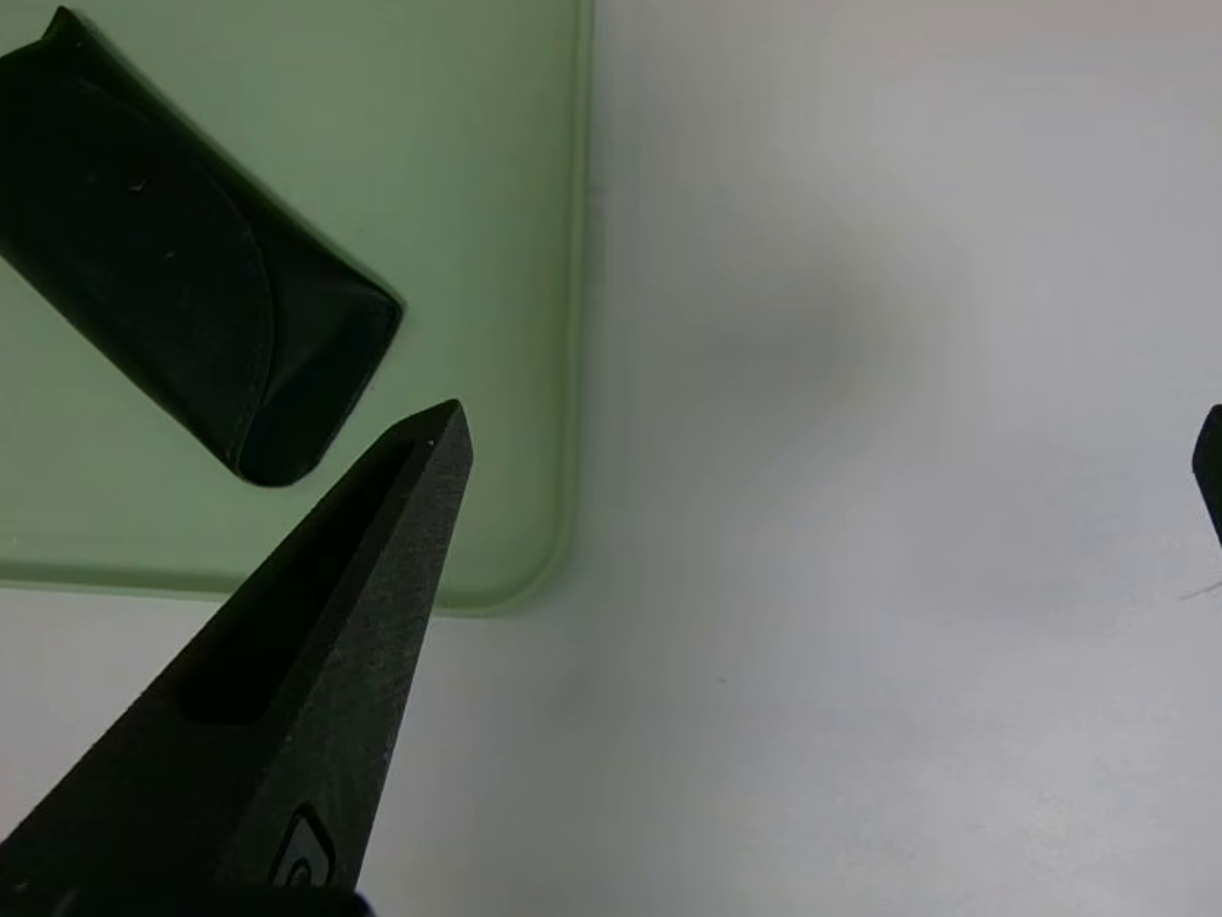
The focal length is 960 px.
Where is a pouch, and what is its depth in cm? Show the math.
Position in the image: (137, 254)
Edges: (61, 313), (214, 142)
Apparent size = sqrt((214 - 61)^2 + (313 - 142)^2) = 229 px
Real size ≈ 7.1 cm
Distance from the camera = focal length * real size / apparent size = 960 * 7.1 / 229 = 29.8 cm
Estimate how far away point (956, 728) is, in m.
0.296
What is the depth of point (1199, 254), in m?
0.287
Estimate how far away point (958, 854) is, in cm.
29.6
